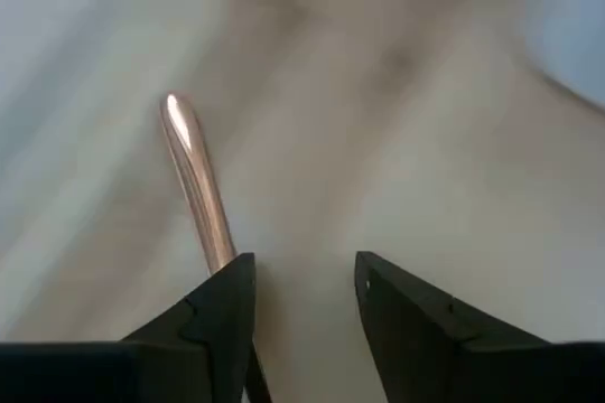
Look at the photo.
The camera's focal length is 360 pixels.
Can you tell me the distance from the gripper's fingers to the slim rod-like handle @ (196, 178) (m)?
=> The fingertips are 0.049 m from the slim rod-like handle @ (196, 178).
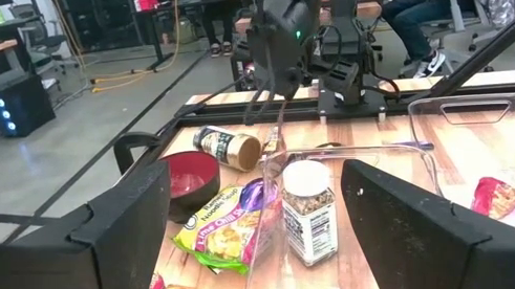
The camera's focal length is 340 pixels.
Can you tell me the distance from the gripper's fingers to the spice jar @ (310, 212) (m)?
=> The fingertips are 0.248 m from the spice jar @ (310, 212).
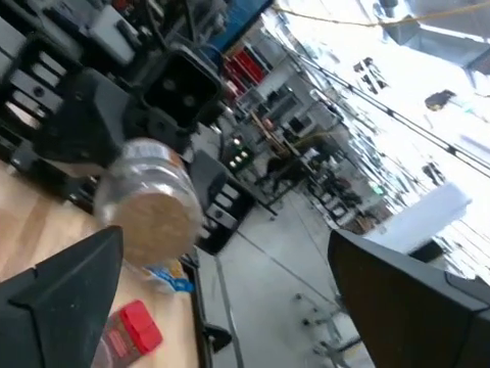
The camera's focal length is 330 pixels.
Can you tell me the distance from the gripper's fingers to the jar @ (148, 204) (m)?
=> The fingertips are 0.031 m from the jar @ (148, 204).
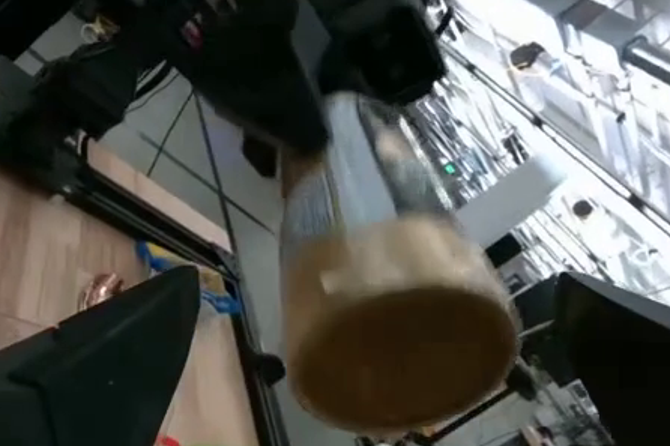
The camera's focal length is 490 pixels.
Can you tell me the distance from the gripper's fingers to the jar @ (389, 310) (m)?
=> The fingertips are 0.012 m from the jar @ (389, 310).
